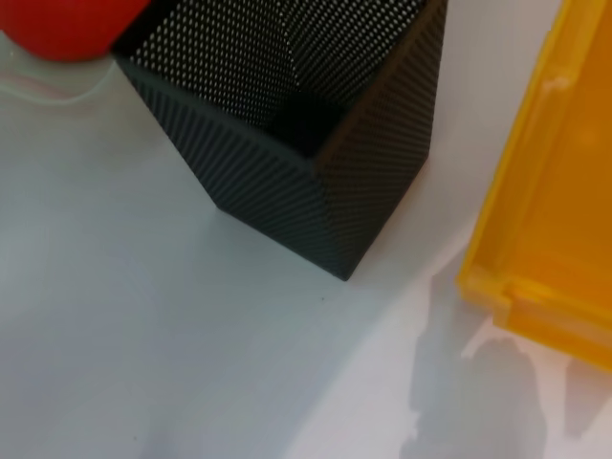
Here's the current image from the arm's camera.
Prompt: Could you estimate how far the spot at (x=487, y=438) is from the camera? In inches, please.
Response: 8 inches, roughly.

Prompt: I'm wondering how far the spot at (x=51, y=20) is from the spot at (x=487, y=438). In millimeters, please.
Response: Roughly 265 millimeters.

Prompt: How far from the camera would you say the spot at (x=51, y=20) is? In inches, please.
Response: Somewhere near 11 inches.

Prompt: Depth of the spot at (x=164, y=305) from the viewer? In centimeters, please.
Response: 25 centimeters from the camera.

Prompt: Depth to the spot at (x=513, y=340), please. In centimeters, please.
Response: Approximately 23 centimeters.

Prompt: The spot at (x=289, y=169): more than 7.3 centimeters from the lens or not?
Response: Yes

